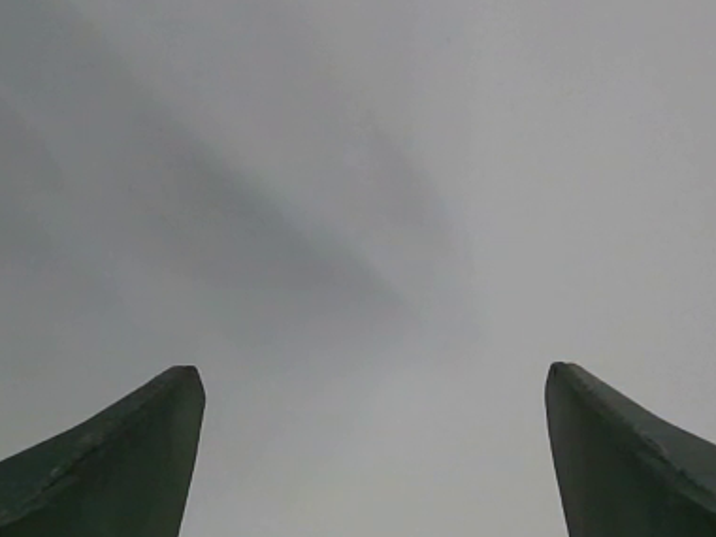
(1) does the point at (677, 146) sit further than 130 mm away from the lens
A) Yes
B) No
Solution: A
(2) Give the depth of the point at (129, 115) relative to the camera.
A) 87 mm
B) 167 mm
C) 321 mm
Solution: B
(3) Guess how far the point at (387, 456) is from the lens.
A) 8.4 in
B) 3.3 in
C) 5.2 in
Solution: A
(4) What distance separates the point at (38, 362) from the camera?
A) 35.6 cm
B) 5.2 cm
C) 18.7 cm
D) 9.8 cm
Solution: C
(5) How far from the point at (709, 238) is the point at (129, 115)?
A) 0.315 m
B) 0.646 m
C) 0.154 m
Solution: C
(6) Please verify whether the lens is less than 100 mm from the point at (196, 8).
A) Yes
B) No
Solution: B
